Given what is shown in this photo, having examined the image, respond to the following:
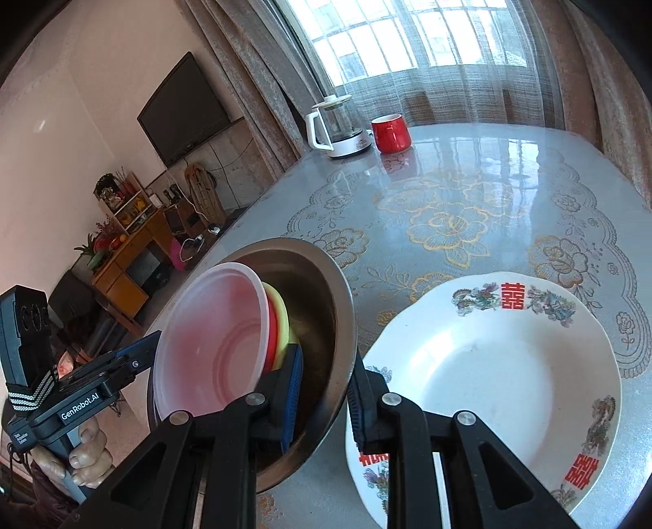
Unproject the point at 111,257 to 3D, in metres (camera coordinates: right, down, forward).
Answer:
(-2.204, -0.284, 1.948)

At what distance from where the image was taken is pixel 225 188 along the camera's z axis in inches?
66.78

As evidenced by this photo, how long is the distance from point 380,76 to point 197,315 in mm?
1096

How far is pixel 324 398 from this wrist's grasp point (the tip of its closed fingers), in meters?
0.037

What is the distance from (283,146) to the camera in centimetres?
115.6

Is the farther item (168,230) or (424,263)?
(168,230)

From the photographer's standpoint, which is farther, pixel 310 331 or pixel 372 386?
pixel 310 331

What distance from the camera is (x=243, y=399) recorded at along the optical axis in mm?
76

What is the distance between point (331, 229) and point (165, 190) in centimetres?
244.1

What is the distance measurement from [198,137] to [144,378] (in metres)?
1.675

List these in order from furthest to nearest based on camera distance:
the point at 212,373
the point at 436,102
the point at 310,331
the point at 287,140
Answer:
the point at 287,140
the point at 436,102
the point at 212,373
the point at 310,331

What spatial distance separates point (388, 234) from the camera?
332 mm

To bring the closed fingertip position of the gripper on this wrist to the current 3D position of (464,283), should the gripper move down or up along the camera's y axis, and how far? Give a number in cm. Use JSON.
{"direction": "up", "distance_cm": 3.7}

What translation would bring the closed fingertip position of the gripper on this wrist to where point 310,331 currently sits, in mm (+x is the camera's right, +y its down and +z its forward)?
(-7, -10, 12)

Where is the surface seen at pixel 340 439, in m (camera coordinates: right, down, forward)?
(0.016, 0.127, 0.177)

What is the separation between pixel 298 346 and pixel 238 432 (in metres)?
0.053

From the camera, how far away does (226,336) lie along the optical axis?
173mm

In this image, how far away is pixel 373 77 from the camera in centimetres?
75.3

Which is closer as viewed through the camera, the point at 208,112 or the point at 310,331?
the point at 310,331

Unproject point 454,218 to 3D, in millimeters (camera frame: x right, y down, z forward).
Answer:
(184, -91, 302)

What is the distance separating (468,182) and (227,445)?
45.9 cm

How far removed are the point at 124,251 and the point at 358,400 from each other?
2.865 meters

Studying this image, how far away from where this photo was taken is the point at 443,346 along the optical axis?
0.552ft

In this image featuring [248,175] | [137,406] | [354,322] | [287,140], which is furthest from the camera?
[248,175]

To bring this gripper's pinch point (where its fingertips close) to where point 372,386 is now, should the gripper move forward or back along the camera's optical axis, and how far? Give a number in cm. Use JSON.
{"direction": "back", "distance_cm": 4.2}

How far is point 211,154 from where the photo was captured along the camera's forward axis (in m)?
1.500

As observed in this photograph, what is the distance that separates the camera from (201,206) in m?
1.845
